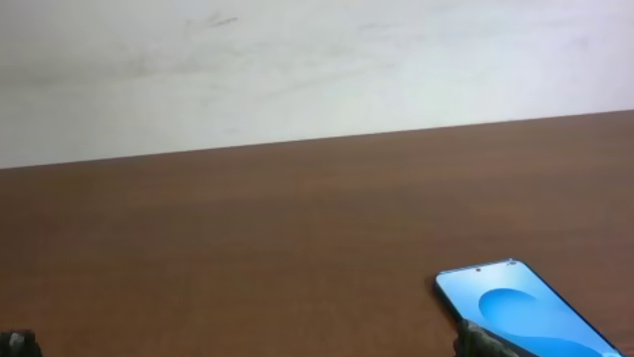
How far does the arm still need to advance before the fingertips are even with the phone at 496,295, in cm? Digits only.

18.2

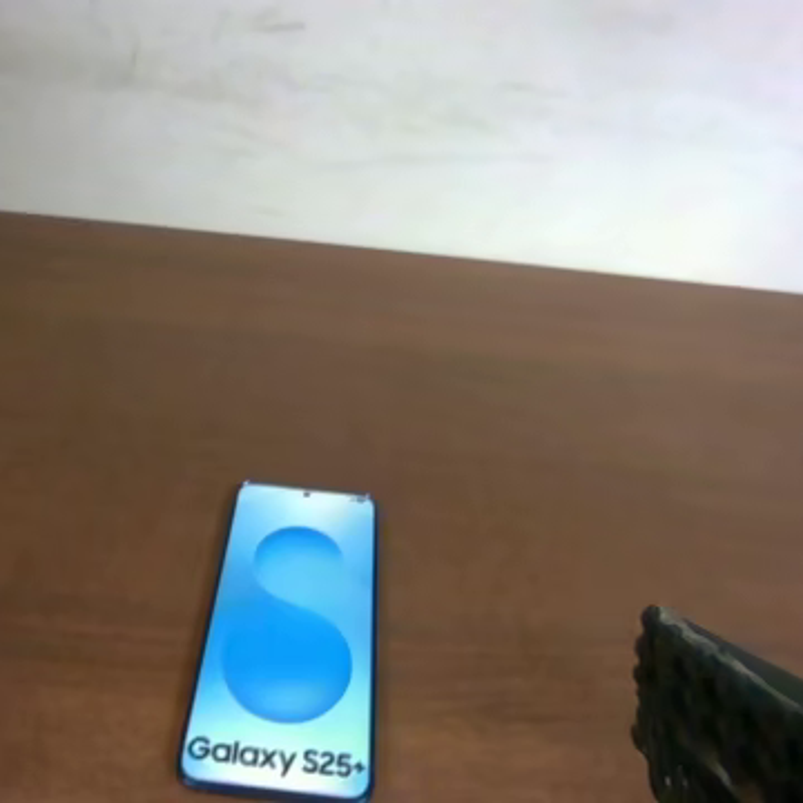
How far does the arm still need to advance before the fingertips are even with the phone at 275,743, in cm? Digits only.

12.3

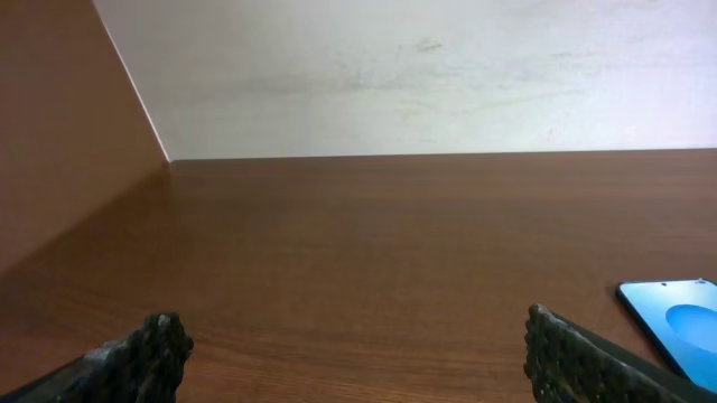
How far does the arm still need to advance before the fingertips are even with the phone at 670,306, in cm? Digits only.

14.8

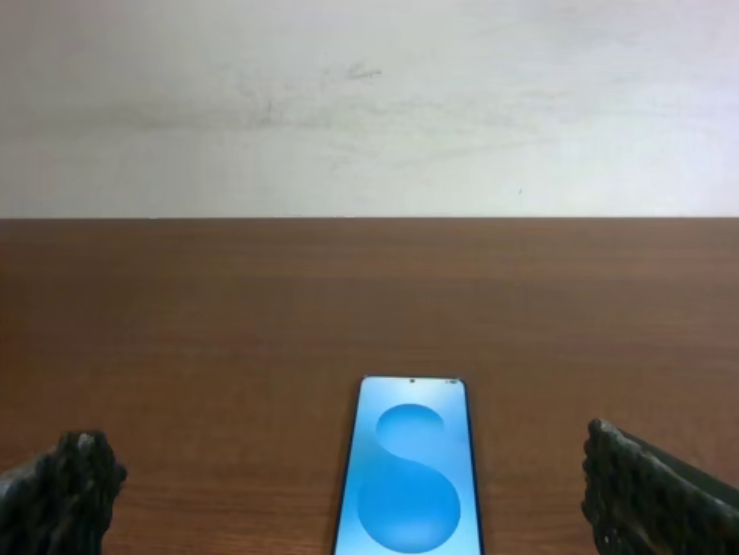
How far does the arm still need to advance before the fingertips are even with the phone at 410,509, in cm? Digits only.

11.5

